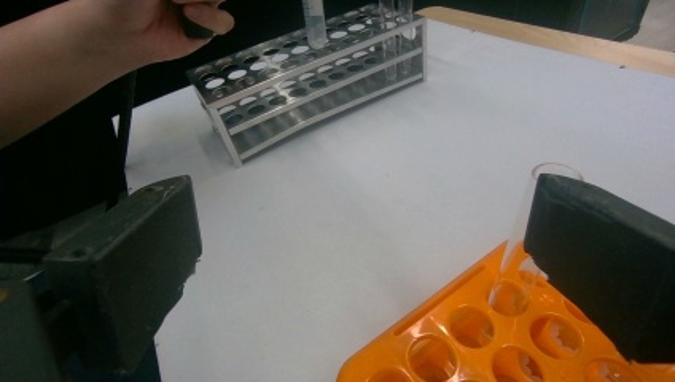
how far away is the point at (x=225, y=112) from the camera in this shot
No need to be exact. That's 337 millimeters.
What's the range from the camera to the point at (x=195, y=166)? No need to be exact. 365 millimeters.
How far do you reckon the point at (x=195, y=166) is from the point at (x=468, y=295)? No need to be exact. My estimate is 305 millimeters.
Estimate the distance between the camera and the point at (x=220, y=85). No need to be exact. Its depth is about 328 millimeters.
Compare the point at (x=93, y=155) with the point at (x=620, y=193): which one is closer to the camera? The point at (x=620, y=193) is closer to the camera.
